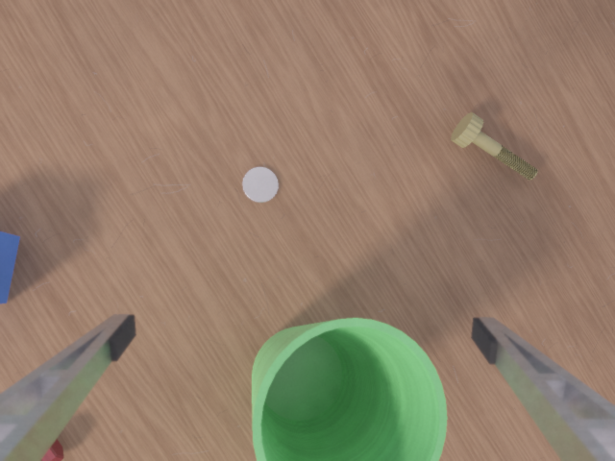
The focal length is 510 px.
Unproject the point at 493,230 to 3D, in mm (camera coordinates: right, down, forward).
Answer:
(110, 0, 303)

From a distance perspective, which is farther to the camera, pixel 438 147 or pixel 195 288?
pixel 438 147

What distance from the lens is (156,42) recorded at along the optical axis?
26.9 cm

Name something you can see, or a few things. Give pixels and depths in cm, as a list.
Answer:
- coin [259, 184]: 27.2 cm
- bolt [473, 133]: 28.6 cm
- cup [346, 396]: 26.0 cm

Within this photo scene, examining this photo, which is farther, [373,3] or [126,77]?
[373,3]

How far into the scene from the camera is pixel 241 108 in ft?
0.906

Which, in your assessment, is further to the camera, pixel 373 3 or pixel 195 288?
pixel 373 3

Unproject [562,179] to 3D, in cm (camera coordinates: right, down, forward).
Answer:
(15.8, -3.2, 31.8)

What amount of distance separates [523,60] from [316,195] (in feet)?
0.526

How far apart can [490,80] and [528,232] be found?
9.6 centimetres

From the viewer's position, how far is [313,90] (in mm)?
286

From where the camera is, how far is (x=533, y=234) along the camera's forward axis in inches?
12.18

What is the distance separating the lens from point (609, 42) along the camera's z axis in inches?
13.23

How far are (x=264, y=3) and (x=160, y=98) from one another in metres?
0.080

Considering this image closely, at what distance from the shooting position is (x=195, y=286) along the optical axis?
26.2 centimetres

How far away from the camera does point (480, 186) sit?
11.98 inches

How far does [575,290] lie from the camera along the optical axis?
0.312 meters

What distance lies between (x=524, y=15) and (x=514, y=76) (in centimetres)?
4.1
